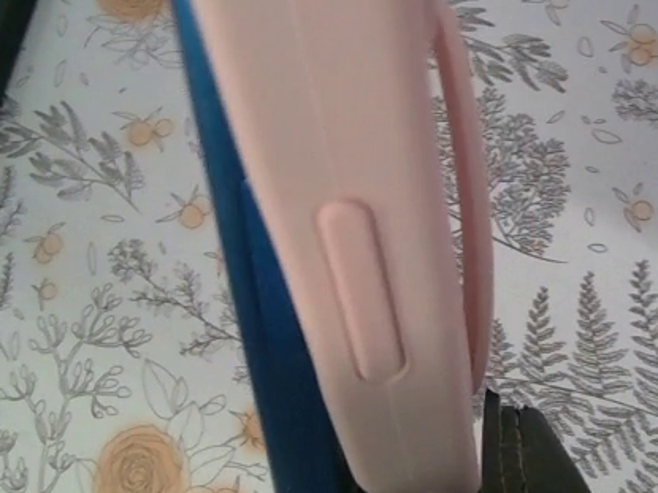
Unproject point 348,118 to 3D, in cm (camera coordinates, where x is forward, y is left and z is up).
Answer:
(4.2, -0.1, 0.8)

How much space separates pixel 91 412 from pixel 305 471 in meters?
0.25

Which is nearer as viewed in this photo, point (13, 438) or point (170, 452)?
point (170, 452)

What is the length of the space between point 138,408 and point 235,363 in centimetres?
4.4

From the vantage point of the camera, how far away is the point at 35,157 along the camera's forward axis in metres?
0.33

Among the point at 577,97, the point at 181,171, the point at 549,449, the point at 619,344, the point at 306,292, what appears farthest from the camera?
the point at 181,171

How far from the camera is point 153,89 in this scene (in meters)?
0.32

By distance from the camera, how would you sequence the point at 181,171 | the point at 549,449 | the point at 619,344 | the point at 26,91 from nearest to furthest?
the point at 549,449 < the point at 619,344 < the point at 181,171 < the point at 26,91

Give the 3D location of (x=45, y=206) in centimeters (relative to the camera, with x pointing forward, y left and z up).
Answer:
(32.5, 12.1, 1.8)

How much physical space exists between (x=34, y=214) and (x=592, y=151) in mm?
242

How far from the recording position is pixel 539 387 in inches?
9.41

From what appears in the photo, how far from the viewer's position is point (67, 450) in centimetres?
29.9

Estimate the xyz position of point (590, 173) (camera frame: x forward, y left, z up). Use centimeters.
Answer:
(24.6, -9.9, 2.8)

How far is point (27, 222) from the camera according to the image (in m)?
0.33

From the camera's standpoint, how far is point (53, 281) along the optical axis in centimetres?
31.7

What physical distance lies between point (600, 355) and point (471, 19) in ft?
0.48

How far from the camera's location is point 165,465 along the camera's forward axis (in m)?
0.28

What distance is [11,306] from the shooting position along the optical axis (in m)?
0.32

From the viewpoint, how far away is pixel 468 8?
0.28 m

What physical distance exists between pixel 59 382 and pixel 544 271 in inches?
7.97

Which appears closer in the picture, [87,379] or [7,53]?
[87,379]

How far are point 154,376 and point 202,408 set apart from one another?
25mm

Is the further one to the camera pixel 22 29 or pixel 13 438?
pixel 22 29
